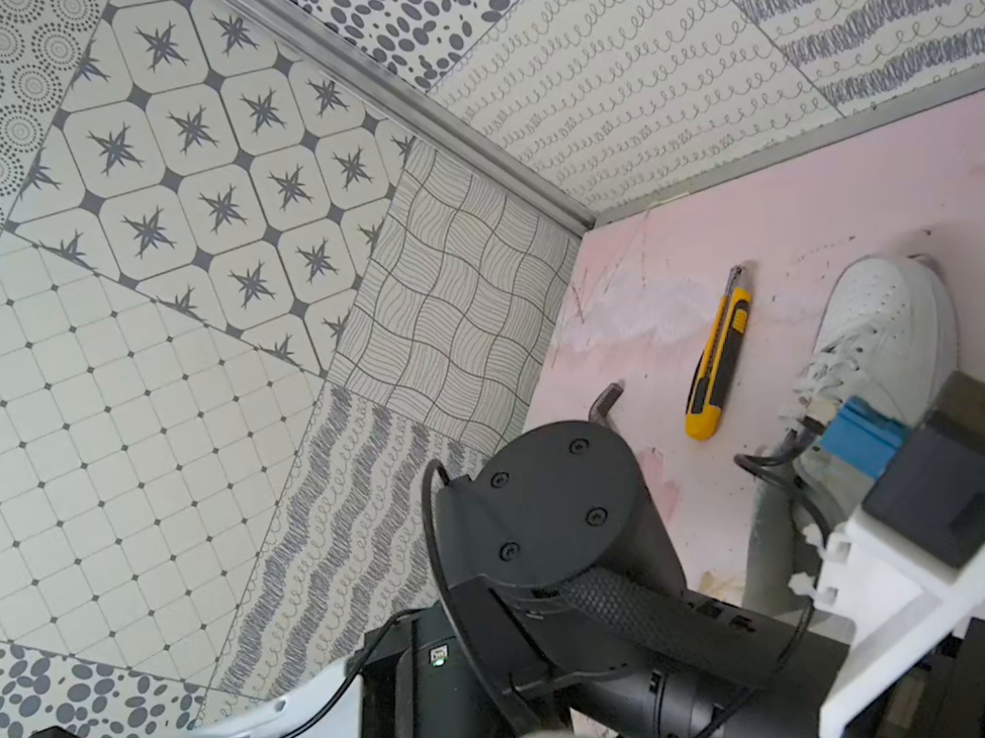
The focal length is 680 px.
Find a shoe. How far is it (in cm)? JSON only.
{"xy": [883, 350], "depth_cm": 42.4}
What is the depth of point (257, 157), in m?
0.763
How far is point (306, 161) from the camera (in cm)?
78.9
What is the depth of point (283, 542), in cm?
79.4
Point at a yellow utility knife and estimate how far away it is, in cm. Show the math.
Position in the image: (735, 307)
Opposite edges: (695, 437), (744, 271)
Size in the image = √((744 - 695)² + (437 - 271)²) = 173 px
Physical size ≈ 15.3 cm
Depth = focal length × physical size / size in the image = 680 × 15.3 / 173 = 60.1 cm
